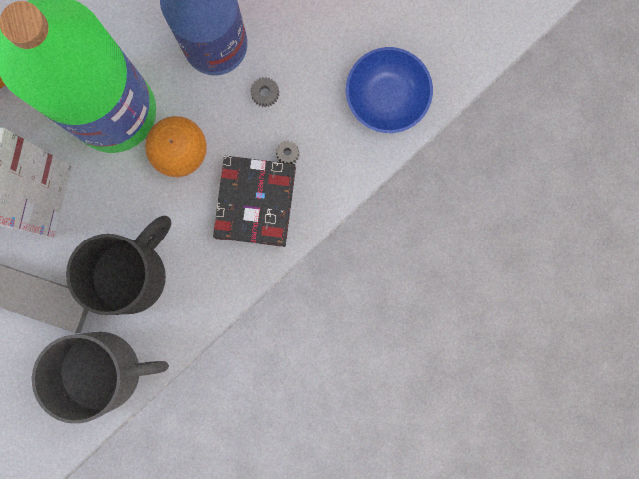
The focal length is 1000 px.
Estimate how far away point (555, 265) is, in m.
1.733
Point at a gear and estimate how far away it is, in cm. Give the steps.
Pixel: (264, 85)
Edges: (259, 78), (269, 105)
Apparent size = sqrt((269 - 259)^2 + (105 - 78)^2) = 29 px
Actual size: about 2.9 cm
Distance from the camera = focal length * actual size / apparent size = 1000 * 2.9 / 29 = 100.0 cm
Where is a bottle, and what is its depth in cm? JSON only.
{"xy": [74, 73], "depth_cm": 75.2}
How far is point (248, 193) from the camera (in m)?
0.972
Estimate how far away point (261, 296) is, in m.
0.996
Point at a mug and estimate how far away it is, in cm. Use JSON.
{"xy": [118, 271], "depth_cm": 99.2}
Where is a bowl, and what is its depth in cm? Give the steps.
Pixel: (389, 90)
Edges: (346, 89), (432, 89)
Apparent size = 432 - 346 = 86 px
Actual size: about 8.5 cm
Distance from the camera = focal length * actual size / apparent size = 1000 * 8.5 / 86 = 98.8 cm
